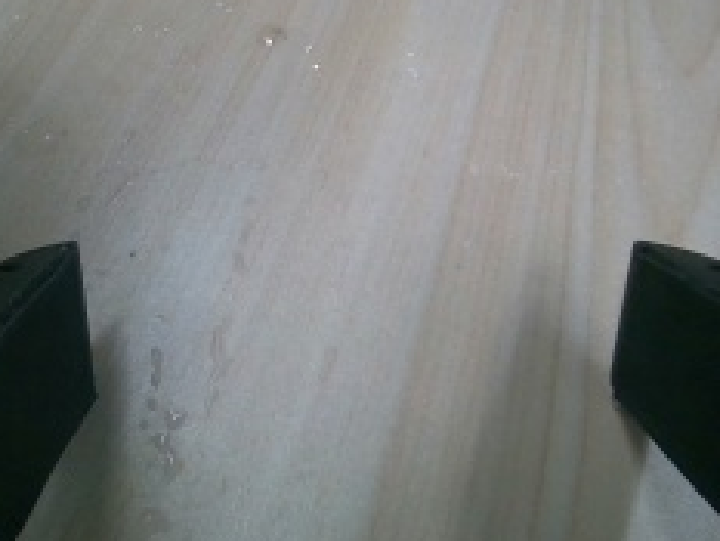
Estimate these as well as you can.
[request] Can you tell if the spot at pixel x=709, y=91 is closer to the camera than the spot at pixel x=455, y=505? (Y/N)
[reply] N.
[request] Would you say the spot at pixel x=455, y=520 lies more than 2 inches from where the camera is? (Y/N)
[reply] Y.
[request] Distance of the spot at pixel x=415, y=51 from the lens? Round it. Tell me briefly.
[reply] It's roughly 5 inches from the lens.
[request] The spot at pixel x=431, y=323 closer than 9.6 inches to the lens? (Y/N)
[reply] Y.
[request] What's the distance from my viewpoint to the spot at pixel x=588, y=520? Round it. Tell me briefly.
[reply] About 4 inches.
